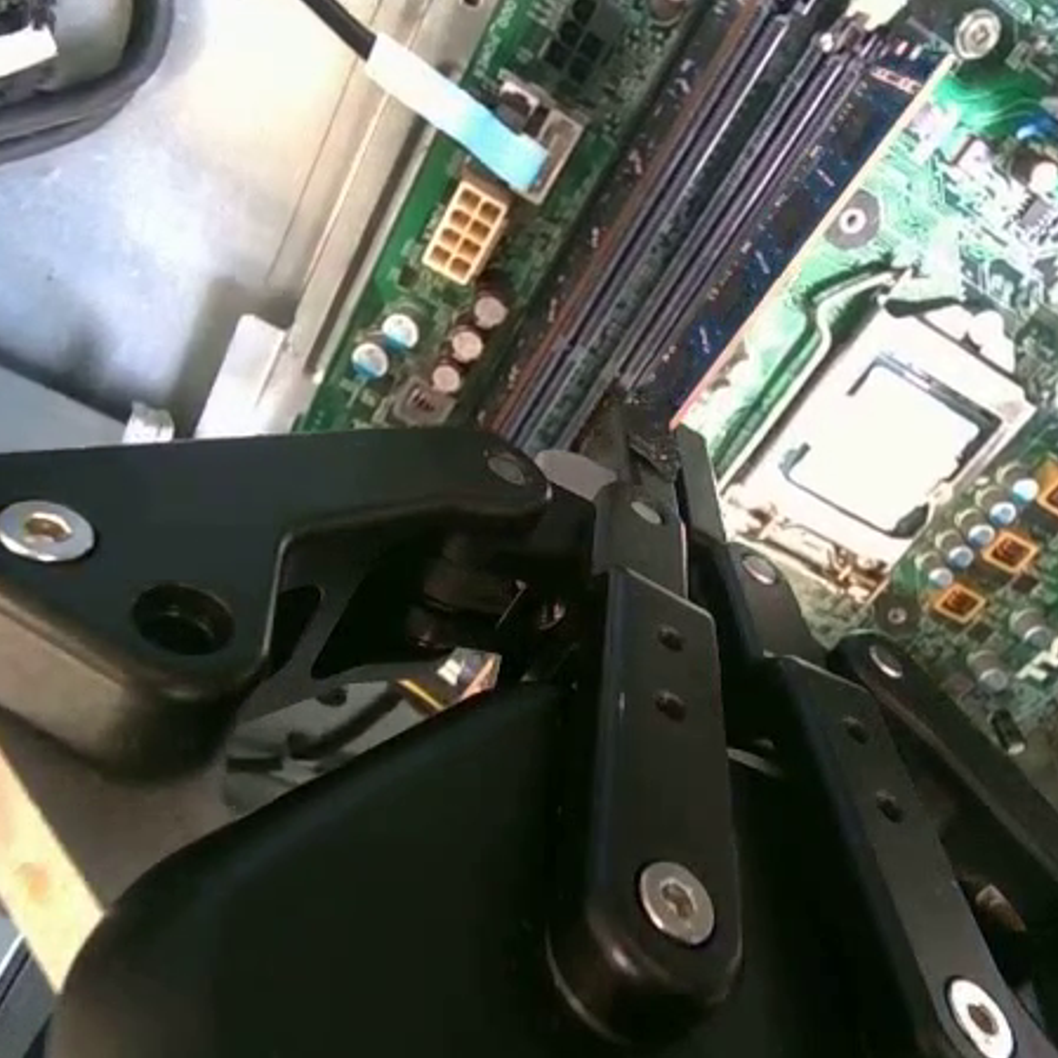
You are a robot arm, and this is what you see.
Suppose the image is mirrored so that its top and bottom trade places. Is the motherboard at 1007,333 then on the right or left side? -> right
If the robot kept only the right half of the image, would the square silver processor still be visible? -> yes
